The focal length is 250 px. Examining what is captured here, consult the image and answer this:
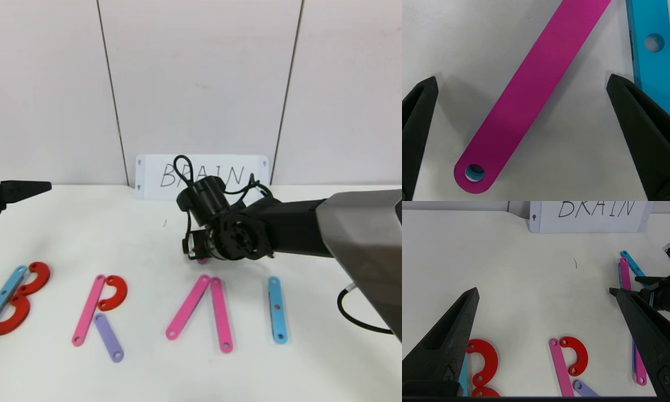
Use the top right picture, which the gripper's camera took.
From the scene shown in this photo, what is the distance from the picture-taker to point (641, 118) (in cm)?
10.4

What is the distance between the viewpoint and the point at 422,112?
0.329ft

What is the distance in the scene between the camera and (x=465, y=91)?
128 mm

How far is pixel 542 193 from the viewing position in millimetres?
131

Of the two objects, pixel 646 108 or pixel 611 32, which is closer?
pixel 646 108

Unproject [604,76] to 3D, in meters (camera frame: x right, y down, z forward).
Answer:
(0.036, -0.012, 0.136)

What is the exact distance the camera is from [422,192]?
4.87 inches

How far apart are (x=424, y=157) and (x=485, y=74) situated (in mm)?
54

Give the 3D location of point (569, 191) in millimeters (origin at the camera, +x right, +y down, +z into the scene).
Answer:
(17, 47, 133)

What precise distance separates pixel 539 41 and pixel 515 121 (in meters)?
0.039

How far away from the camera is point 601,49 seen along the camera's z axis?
0.137 m

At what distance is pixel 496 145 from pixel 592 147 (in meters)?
0.052

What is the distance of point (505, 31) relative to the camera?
0.132m

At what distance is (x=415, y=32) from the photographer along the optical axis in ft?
0.412

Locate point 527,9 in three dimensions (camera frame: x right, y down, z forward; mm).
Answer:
(-5, -49, 133)

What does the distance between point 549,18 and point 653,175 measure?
0.088 m

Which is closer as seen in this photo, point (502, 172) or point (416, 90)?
point (416, 90)

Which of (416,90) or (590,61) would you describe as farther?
(590,61)

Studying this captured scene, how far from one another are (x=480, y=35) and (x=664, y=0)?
3.77 inches

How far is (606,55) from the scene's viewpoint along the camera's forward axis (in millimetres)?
137

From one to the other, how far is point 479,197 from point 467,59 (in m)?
0.073
